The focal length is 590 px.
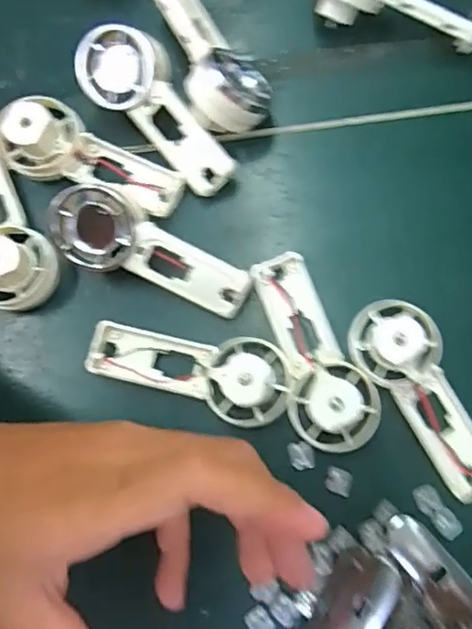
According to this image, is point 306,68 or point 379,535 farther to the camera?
point 306,68

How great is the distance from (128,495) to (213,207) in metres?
0.169

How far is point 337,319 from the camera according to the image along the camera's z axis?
28.6 cm

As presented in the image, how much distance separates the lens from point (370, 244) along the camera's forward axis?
29.1 centimetres

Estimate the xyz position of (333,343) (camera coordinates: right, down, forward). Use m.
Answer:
(0.048, 0.014, 0.283)

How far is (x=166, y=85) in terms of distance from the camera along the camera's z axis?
29.0cm

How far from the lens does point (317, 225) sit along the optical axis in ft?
0.972

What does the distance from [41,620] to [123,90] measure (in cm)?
22.6

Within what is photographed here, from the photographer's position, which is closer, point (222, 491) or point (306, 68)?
point (222, 491)

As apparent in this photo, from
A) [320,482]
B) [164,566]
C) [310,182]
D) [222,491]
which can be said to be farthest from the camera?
[310,182]

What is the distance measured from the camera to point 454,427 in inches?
10.59

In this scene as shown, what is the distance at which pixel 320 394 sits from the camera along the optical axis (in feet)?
0.853

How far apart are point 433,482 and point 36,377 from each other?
19.4 cm

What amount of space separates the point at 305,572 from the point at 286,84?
0.236 meters

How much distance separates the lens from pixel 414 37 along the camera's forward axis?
12.06 inches

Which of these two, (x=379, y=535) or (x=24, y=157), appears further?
(x=24, y=157)

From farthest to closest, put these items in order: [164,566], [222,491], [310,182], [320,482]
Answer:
[310,182]
[320,482]
[164,566]
[222,491]

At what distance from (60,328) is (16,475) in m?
0.113

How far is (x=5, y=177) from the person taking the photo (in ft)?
1.024

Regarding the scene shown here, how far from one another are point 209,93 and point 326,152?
2.70 inches

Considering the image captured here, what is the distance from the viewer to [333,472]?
274mm

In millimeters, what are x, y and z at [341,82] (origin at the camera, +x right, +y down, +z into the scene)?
(58, -126, 307)

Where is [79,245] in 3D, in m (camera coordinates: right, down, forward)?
(-0.070, -0.032, 0.281)
